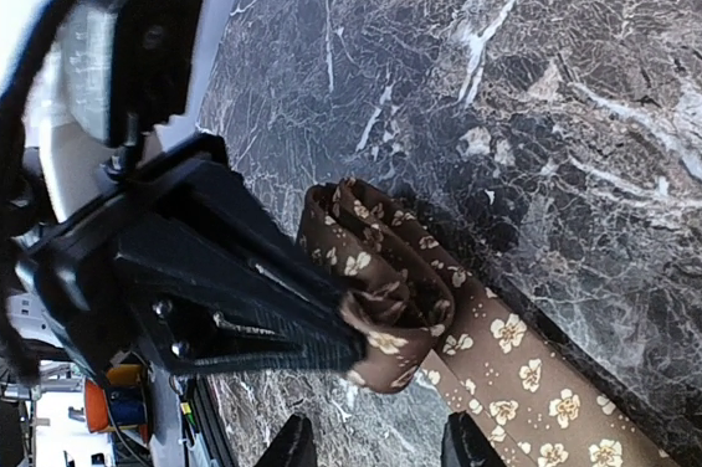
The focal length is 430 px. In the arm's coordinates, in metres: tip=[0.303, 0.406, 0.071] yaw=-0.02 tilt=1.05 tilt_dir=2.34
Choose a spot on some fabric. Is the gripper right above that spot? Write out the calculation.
Fabric: at (575, 452)
Where the gripper would land: (503, 398)
Offset right in the picture ≈ 0.026 m
Offset up in the picture ≈ -0.015 m
Picture right, in the arm's axes = (cos(yaw), sin(yaw)) = (cos(-0.02), sin(-0.02)) = (1.000, -0.020)
Picture up, in the arm's axes = (-sin(yaw), cos(yaw)) = (0.020, 1.000)
Move = offset right * picture right + offset up * picture up = 0.026 * (1.000, -0.020) + (-0.015) * (0.020, 1.000) = (0.026, -0.016) m
Goal = tip + move = (0.303, 0.406) + (0.026, -0.016) = (0.329, 0.390) m
Length of the move = sqrt(0.026^2 + (-0.016)^2) = 0.031 m
Lined up (within 0.02 m)? 0.031 >= 0.02, so no
